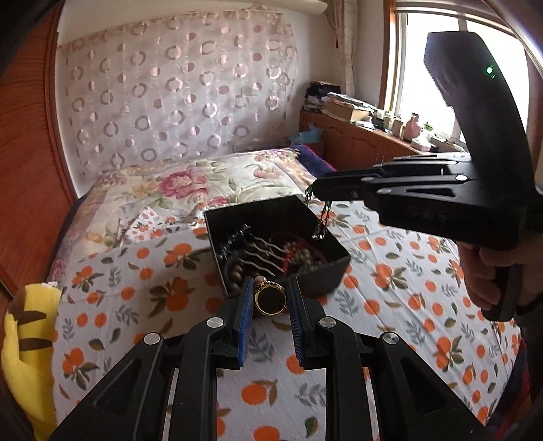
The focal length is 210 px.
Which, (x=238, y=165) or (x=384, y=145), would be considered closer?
(x=238, y=165)

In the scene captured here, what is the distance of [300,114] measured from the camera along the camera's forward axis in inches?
79.75

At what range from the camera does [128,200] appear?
2.768 ft

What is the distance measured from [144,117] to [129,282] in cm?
187.8

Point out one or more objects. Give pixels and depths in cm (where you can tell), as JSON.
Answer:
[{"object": "open black square box", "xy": [316, 275], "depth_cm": 18.9}, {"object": "gold ring", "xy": [269, 299]}]

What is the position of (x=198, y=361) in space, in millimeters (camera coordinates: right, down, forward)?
(-23, 40, 53)

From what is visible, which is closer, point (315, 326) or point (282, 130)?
point (315, 326)

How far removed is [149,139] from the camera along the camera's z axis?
1.565 metres

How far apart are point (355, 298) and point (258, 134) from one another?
6.814 feet

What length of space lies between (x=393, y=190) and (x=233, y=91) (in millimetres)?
2053

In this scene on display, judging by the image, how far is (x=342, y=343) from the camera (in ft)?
0.199

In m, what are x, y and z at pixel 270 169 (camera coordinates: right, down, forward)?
(-0.004, -0.344, 1.145)

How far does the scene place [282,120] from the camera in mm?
1982

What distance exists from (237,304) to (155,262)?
21.8 centimetres

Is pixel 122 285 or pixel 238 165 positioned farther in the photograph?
pixel 238 165

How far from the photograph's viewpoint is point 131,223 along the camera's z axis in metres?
0.706

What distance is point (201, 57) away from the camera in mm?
1297

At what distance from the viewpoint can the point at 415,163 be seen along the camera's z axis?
0.129 meters
